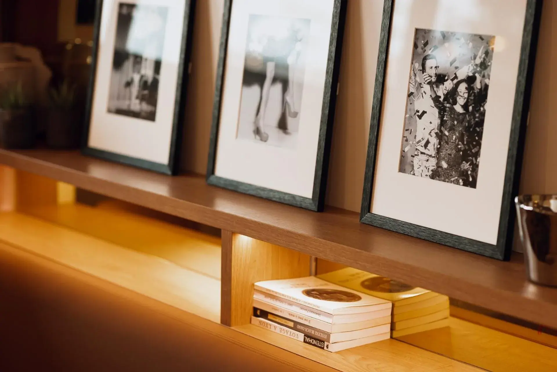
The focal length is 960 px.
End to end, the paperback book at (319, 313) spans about 0.19 metres.
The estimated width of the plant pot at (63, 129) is 0.07 metres.
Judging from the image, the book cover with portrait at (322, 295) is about 0.20 metres long.
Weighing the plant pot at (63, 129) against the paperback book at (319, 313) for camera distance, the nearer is the paperback book.
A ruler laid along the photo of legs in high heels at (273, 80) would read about 0.19 metres.
